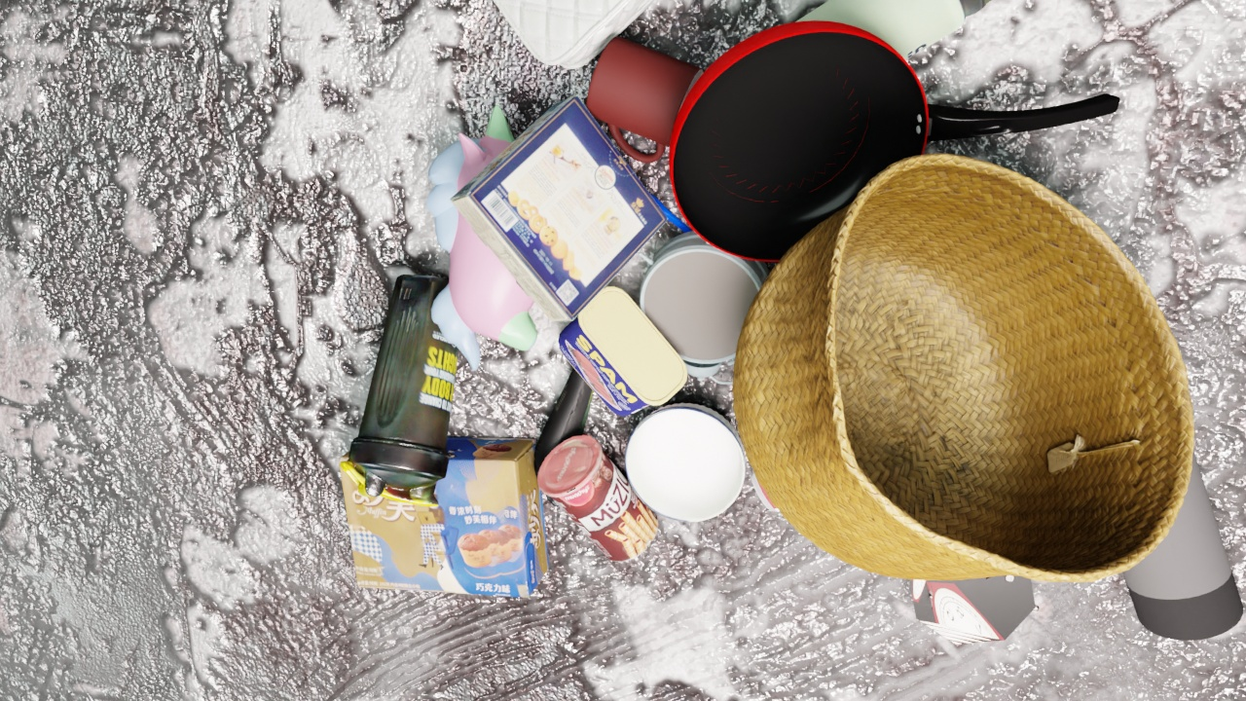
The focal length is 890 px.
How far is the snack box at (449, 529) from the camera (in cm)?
96.5
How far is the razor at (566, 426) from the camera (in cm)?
92.2
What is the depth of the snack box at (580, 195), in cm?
79.5
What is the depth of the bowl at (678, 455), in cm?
88.2
